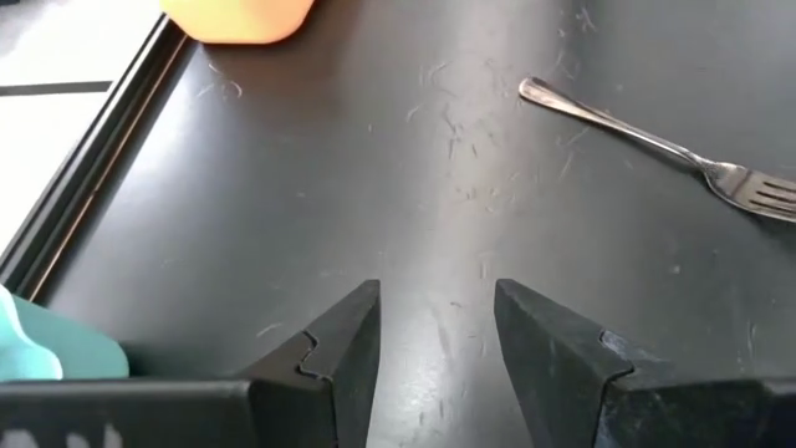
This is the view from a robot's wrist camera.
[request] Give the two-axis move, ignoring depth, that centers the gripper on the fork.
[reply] right 17 cm and up 0 cm
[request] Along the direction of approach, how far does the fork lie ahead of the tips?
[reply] 10 cm
